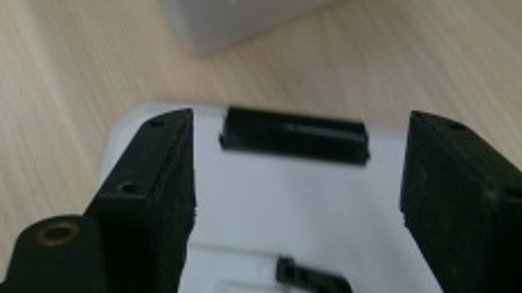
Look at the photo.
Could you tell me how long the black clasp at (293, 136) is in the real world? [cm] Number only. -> 6.8
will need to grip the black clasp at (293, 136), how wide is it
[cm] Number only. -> 1.9
